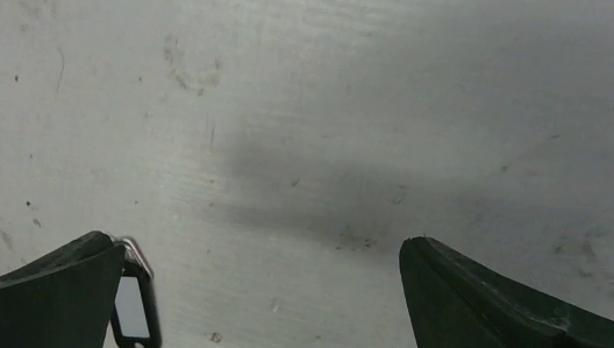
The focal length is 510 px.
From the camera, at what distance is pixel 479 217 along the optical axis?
17.7 cm

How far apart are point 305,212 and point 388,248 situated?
33 millimetres

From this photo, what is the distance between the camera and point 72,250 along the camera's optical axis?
11.5 cm

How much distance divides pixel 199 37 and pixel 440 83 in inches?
3.36

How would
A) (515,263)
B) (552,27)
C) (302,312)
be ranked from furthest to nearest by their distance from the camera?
(302,312) > (515,263) > (552,27)

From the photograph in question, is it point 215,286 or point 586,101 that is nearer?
point 586,101

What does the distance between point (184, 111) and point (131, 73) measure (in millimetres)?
25

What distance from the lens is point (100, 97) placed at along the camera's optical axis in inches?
7.64

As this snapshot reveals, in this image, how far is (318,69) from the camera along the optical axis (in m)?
0.175

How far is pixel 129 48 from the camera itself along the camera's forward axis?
0.187 m

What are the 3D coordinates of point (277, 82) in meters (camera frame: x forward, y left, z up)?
(0.179, 0.011, 0.032)

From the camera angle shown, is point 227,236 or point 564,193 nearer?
point 564,193

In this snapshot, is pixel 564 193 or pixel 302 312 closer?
pixel 564 193

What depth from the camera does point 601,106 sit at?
0.161m

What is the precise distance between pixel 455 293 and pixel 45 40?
0.178 metres

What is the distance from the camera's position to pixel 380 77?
0.563 feet

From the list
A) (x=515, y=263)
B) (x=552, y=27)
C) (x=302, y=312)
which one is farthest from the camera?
(x=302, y=312)

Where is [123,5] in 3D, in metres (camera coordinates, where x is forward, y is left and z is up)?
(0.183, 0.068, 0.063)

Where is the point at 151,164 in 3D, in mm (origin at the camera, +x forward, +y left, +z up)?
(197, 62, 4)

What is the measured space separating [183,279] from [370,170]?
91 millimetres

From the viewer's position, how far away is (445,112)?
0.170 meters

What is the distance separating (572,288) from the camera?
17.7 centimetres

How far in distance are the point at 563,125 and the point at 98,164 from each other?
0.560 ft
